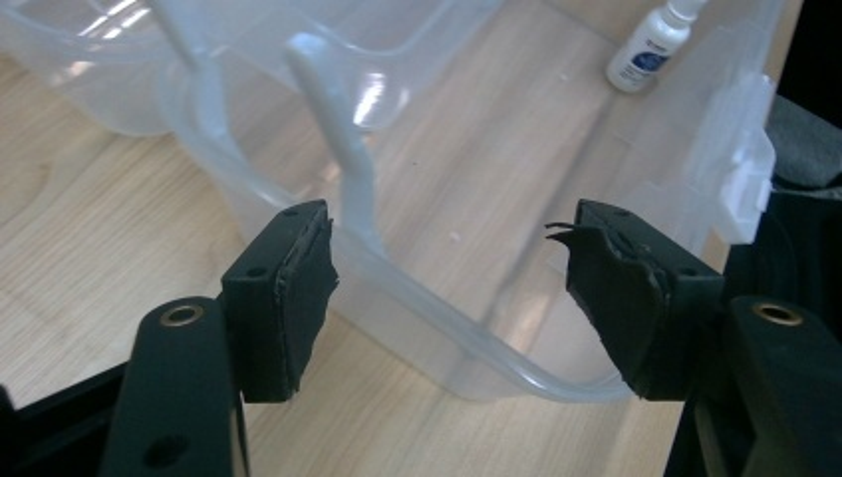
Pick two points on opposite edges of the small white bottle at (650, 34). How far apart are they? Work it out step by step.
Actual span ~ 3.1 cm
Edges: (638, 24), (673, 54)
Span in the image = sqrt((673 - 638)**2 + (54 - 24)**2) = 46 px
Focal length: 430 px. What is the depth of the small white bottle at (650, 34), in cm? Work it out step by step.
Depth = focal length * actual span / span in the image = 430 * 3.1 / 46 = 29.0 cm
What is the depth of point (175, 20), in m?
0.119
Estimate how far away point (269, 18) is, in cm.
28.7
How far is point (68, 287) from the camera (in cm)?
20.1
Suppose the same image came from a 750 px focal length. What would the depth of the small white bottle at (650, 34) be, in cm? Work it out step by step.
Depth = focal length * actual span / span in the image = 750 * 3.1 / 46 = 50.5 cm
